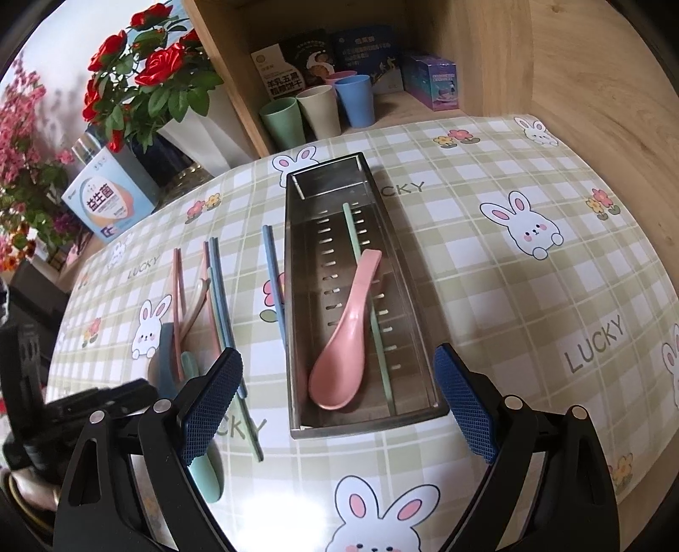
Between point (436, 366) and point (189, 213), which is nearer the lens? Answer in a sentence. Point (436, 366) is nearer.
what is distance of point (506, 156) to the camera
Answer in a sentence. It's 28.5 cm away.
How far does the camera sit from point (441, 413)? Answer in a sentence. Point (441, 413) sits about 12.8 cm away.
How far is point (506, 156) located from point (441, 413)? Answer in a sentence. The distance is about 35.2 cm.
